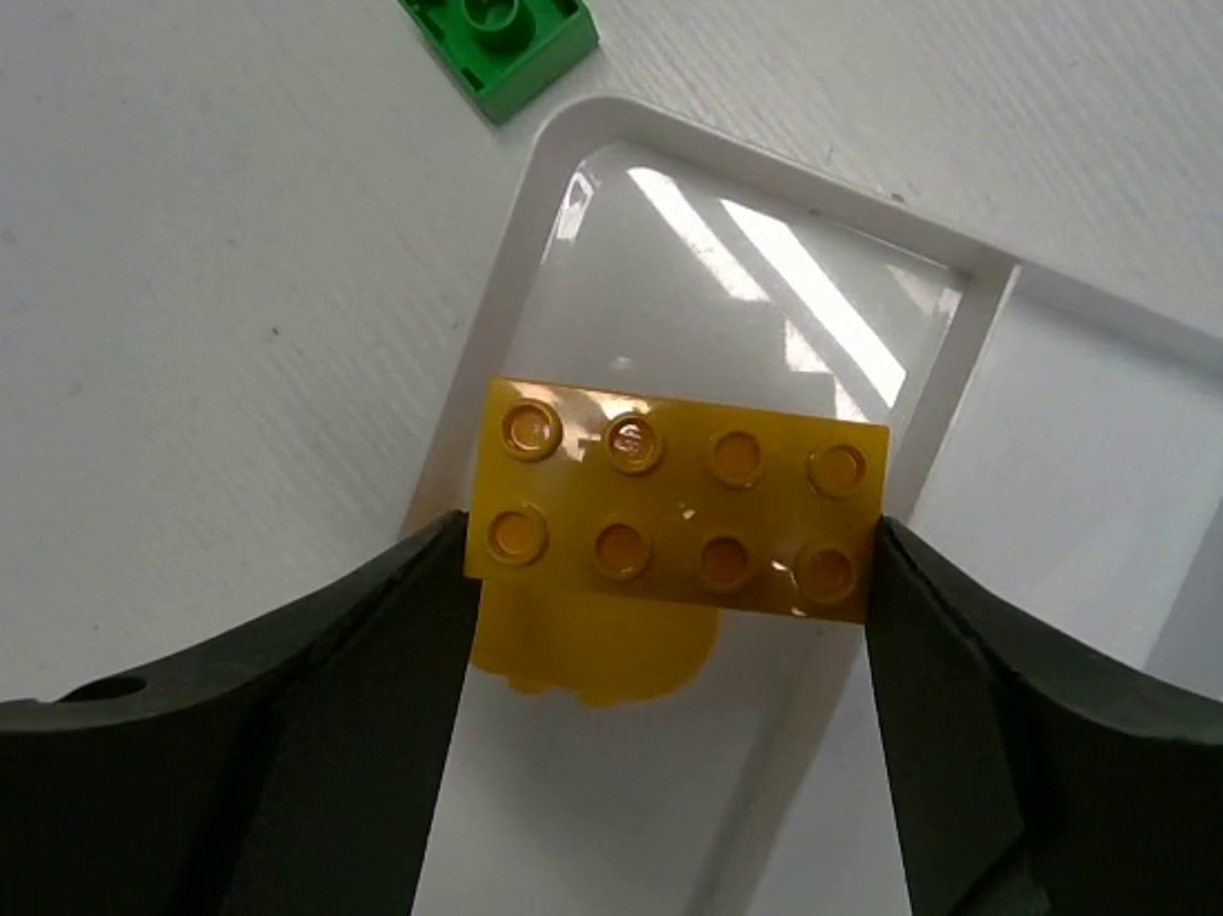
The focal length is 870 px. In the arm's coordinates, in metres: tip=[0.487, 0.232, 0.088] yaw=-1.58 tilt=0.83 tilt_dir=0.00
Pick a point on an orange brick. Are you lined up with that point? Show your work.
Orange brick: at (679, 525)
Where the gripper would land if lowered vertically: (673, 534)
Error right in the picture ≈ 0.002 m
Error up in the picture ≈ 0.003 m
Picture right, in the arm's axes = (cos(yaw), sin(yaw)) = (cos(-1.58), sin(-1.58)) = (-0.009, -1.000)
Picture up, in the arm's axes = (-sin(yaw), cos(yaw)) = (1.000, -0.009)
Move = error right * picture right + error up * picture up = 0.002 * (-0.009, -1.000) + 0.003 * (1.000, -0.009) = (0.003, -0.002) m
Target = tip + move = (0.487, 0.232) + (0.003, -0.002) = (0.490, 0.230) m
Distance to move = sqrt(0.003^2 + (-0.002)^2) = 0.004 m
Lined up (within 0.02 m)? 0.004 < 0.02, so yes
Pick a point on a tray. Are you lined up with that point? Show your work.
Tray: at (977, 292)
Where the gripper would land if lowered vertically: (673, 534)
Error right in the picture ≈ 0.069 m
Error up in the picture ≈ 0.049 m
Picture right, in the arm's axes = (cos(yaw), sin(yaw)) = (cos(-1.58), sin(-1.58)) = (-0.009, -1.000)
Picture up, in the arm's axes = (-sin(yaw), cos(yaw)) = (1.000, -0.009)
Move = error right * picture right + error up * picture up = 0.069 * (-0.009, -1.000) + 0.049 * (1.000, -0.009) = (0.048, -0.069) m
Target = tip + move = (0.487, 0.232) + (0.048, -0.069) = (0.535, 0.163) m
Distance to move = sqrt(0.048^2 + (-0.069)^2) = 0.084 m
Lined up (within 0.02 m)? 0.084 >= 0.02, so no
